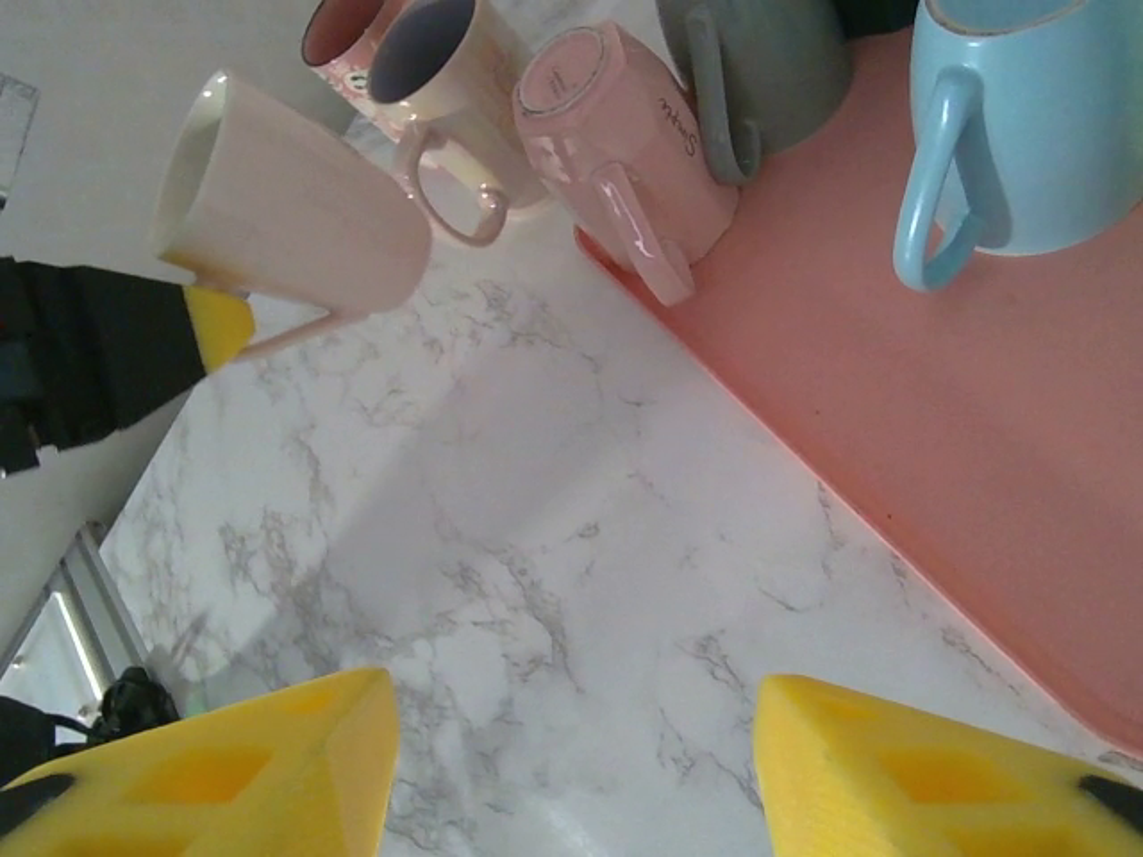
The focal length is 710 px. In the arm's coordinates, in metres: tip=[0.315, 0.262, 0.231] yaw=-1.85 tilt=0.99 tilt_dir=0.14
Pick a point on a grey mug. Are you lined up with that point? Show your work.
Grey mug: at (763, 63)
Where the gripper would land if it went straight down: (882, 745)
Offset right in the picture ≈ 0.010 m, after correcting for the viewing angle (in raw pixels, the point is left of the landing spot)
Offset up in the picture ≈ 0.288 m
Picture right, in the arm's axes = (cos(yaw), sin(yaw)) = (cos(-1.85), sin(-1.85)) = (-0.276, -0.961)
Picture up, in the arm's axes = (-sin(yaw), cos(yaw)) = (0.961, -0.276)
Move = offset right × picture right + offset up × picture up = 0.010 × (-0.276, -0.961) + 0.288 × (0.961, -0.276) = (0.274, -0.089) m
New position = tip + move = (0.315, 0.262) + (0.274, -0.089) = (0.589, 0.173) m
Distance to move = √(0.274² + (-0.089)²) = 0.288 m
Lined up (within 0.02 m)? 0.288 ≥ 0.02, so no
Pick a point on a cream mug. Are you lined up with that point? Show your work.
Cream mug: at (272, 209)
Where the gripper would land if it went straight down: (882, 745)
Offset right in the picture ≈ -0.151 m
Offset up in the picture ≈ 0.180 m
Picture right, in the arm's axes = (cos(yaw), sin(yaw)) = (cos(-1.85), sin(-1.85)) = (-0.276, -0.961)
Picture up, in the arm's axes = (-sin(yaw), cos(yaw)) = (0.961, -0.276)
Move = offset right × picture right + offset up × picture up = -0.151 × (-0.276, -0.961) + 0.180 × (0.961, -0.276) = (0.215, 0.095) m
New position = tip + move = (0.315, 0.262) + (0.215, 0.095) = (0.530, 0.357) m
Distance to move = √(0.215² + 0.095²) = 0.235 m
Lined up (within 0.02 m)? 0.235 ≥ 0.02, so no
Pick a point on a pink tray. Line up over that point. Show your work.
Pink tray: at (970, 415)
Where the gripper would land if it went straight down: (882, 745)
Offset right in the picture ≈ 0.054 m
Offset up in the picture ≈ 0.120 m
Picture right, in the arm's axes = (cos(yaw), sin(yaw)) = (cos(-1.85), sin(-1.85)) = (-0.276, -0.961)
Picture up, in the arm's axes = (-sin(yaw), cos(yaw)) = (0.961, -0.276)
Move = offset right × picture right + offset up × picture up = 0.054 × (-0.276, -0.961) + 0.120 × (0.961, -0.276) = (0.100, -0.085) m
New position = tip + move = (0.315, 0.262) + (0.100, -0.085) = (0.415, 0.177) m
Distance to move = √(0.100² + (-0.085)²) = 0.131 m
Lined up before the move (within 0.02 m)? 0.131 ≥ 0.02, so no
